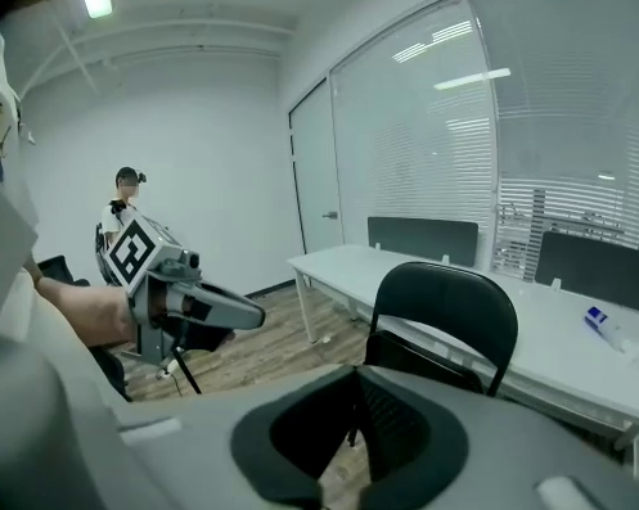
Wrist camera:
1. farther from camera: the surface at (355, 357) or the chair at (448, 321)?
the surface at (355, 357)
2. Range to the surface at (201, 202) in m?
around 2.09 meters
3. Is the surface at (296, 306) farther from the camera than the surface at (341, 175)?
yes
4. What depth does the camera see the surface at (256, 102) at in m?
around 2.18 meters
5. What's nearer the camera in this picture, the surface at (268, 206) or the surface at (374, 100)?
the surface at (374, 100)
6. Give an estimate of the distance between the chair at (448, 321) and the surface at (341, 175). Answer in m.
around 1.50 meters
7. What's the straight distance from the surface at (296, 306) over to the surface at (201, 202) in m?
around 1.62 meters
